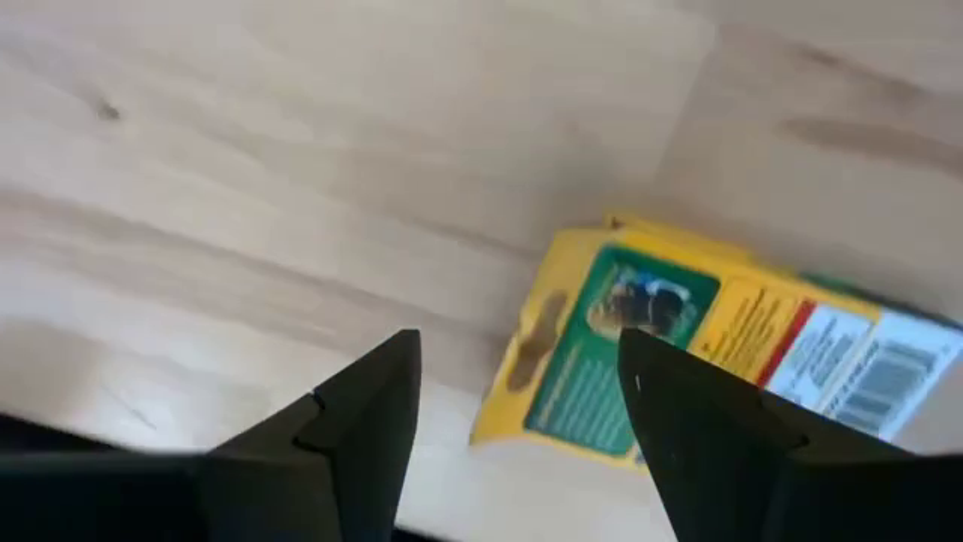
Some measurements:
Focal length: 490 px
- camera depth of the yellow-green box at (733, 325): 127 millimetres
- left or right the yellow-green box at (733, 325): right
